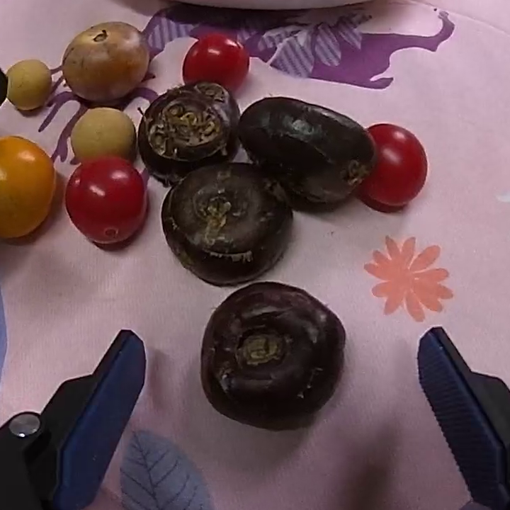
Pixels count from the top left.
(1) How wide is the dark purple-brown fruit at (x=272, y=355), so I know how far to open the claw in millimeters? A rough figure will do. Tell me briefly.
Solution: Around 40 millimeters, I'd say.
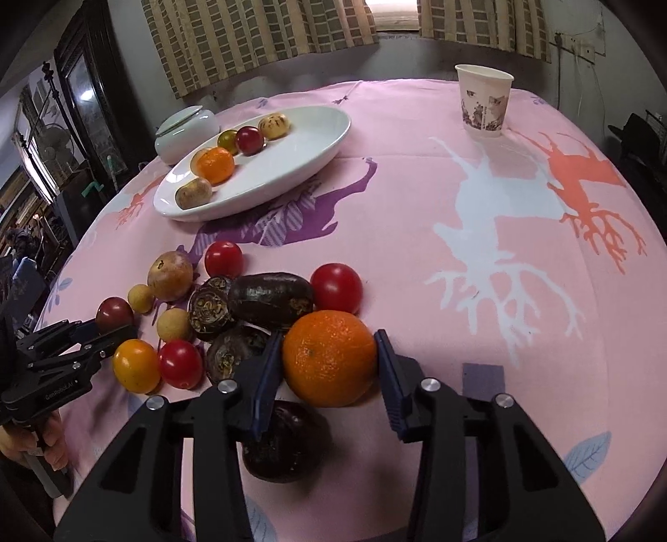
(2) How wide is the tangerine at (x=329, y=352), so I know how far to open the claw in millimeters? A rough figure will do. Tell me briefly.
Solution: Around 39 millimeters, I'd say.
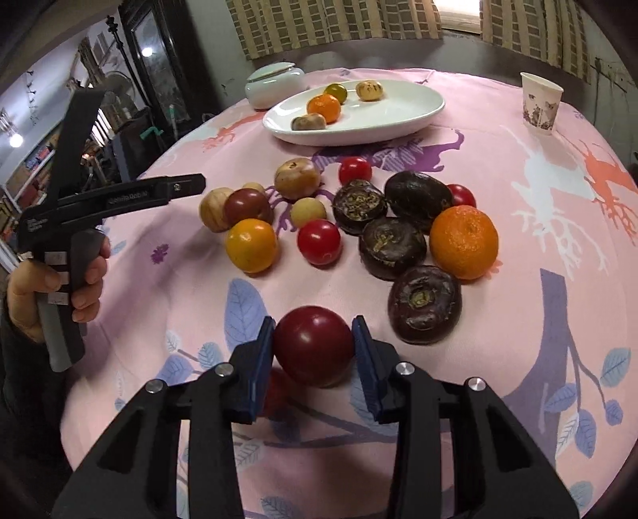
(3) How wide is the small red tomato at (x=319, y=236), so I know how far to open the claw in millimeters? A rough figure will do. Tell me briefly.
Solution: Around 28 millimeters, I'd say.
